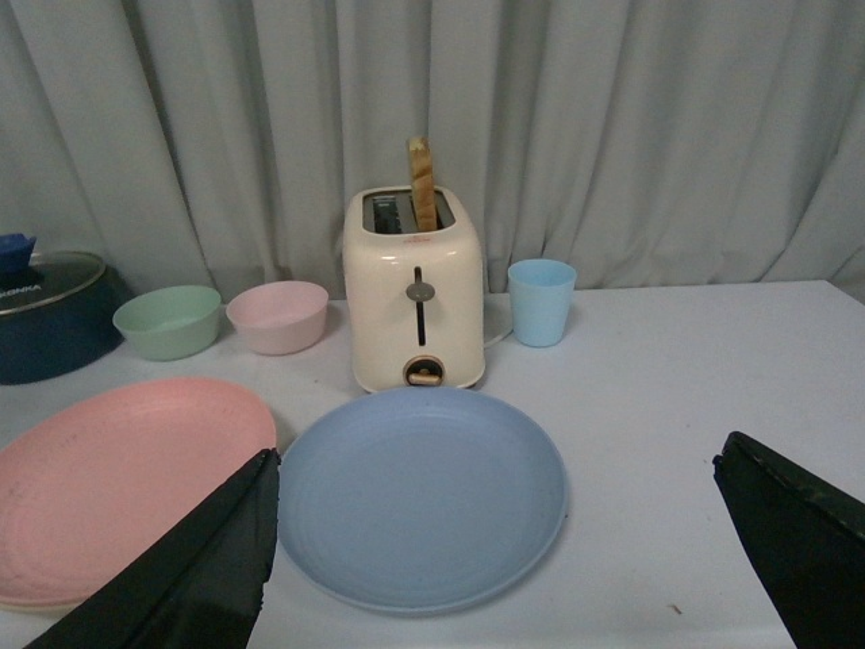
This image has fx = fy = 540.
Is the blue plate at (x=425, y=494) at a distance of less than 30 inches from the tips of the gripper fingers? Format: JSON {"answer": true}
